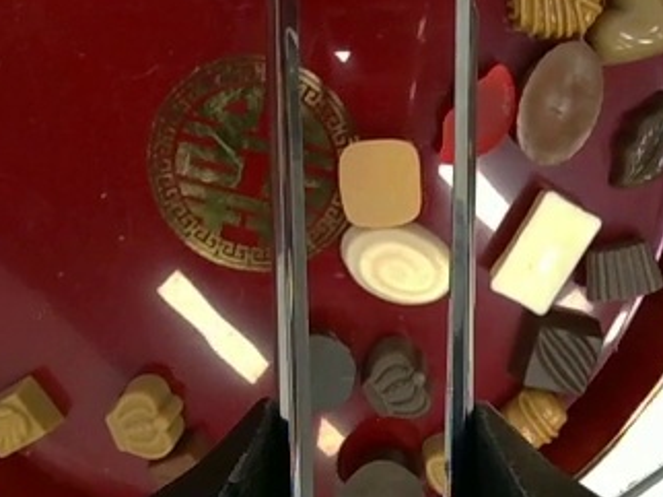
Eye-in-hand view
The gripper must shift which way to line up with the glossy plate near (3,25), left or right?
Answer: The glossy plate near (3,25)? left.
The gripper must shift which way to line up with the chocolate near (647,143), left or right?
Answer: The chocolate near (647,143)? right.
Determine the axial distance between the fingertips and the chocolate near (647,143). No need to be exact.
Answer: 12 cm more.
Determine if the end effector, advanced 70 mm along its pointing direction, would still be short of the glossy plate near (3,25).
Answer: Yes.
